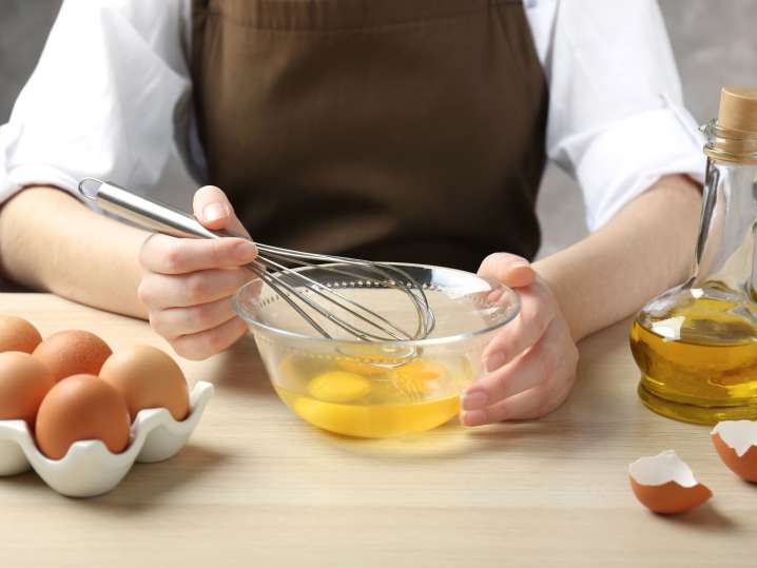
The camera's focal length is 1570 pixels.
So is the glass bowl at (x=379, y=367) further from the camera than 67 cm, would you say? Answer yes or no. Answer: Yes.
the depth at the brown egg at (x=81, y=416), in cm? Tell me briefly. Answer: Maybe 77.0 cm.
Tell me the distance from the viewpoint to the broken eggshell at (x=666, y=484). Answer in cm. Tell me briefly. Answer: Depth: 76.6 cm.
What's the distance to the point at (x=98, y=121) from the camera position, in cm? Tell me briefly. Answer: Roughly 118.5 cm from the viewpoint.
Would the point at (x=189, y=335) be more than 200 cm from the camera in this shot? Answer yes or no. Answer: No.
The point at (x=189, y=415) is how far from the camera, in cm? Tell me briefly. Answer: Roughly 82.9 cm from the viewpoint.
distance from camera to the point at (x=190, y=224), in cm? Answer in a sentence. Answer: I'd say 88.5 cm.
